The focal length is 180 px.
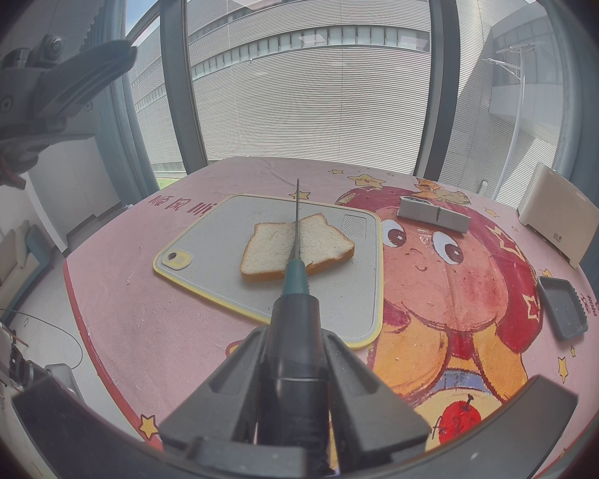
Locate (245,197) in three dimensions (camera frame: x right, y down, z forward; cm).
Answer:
(-9.6, -7.6, 30.3)

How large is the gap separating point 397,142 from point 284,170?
62.5cm

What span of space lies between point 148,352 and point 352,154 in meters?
0.972

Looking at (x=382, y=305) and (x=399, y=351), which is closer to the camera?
(x=399, y=351)

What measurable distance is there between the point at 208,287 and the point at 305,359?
125mm

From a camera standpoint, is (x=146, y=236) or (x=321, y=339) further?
(x=146, y=236)

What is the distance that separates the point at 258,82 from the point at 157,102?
1.074m

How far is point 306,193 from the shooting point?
0.315 m

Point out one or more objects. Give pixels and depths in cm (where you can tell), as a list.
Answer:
- small dark tray (562, 308)
- grey knife block (436, 212): 22.3 cm
- cream toaster (560, 212)

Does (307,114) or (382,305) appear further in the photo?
(307,114)

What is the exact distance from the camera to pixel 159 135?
122.6 cm

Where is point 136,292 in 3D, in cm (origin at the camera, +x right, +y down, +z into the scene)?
(-18.1, 5.9, 14.7)

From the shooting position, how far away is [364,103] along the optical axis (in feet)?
2.135

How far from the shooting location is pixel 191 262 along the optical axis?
17.9cm

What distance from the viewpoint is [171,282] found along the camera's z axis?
16.1cm

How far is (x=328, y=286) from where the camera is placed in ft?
0.506

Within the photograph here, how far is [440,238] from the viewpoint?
209 mm

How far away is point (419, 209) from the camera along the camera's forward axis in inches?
9.11
